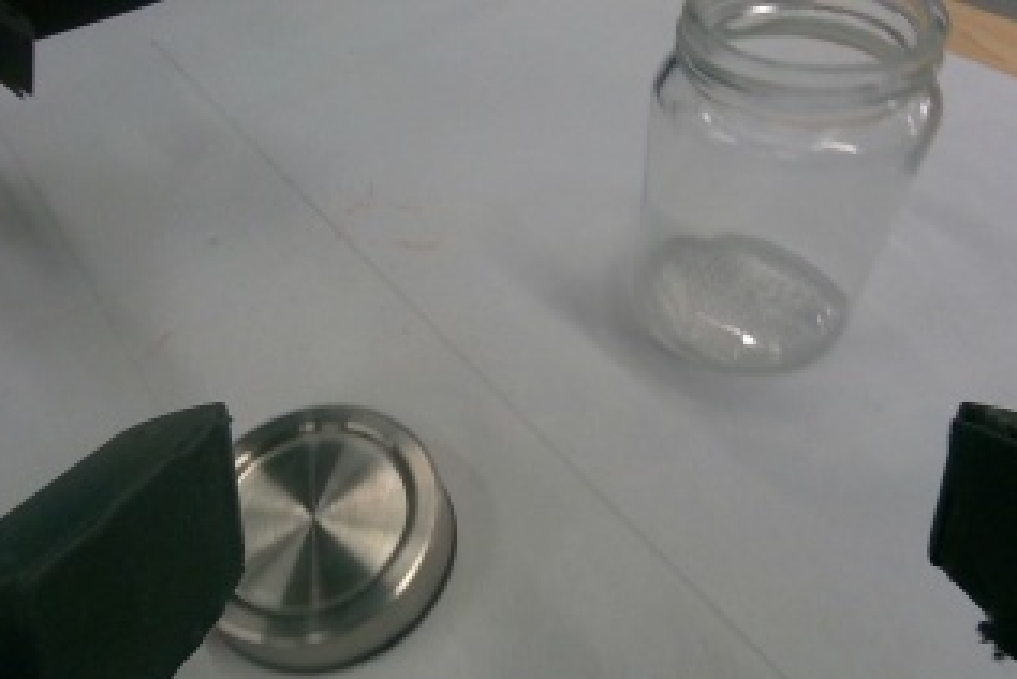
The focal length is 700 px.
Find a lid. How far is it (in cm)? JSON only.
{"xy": [333, 532], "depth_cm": 18.7}
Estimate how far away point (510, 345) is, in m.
0.245
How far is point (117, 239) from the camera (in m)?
0.294
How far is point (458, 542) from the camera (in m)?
0.198
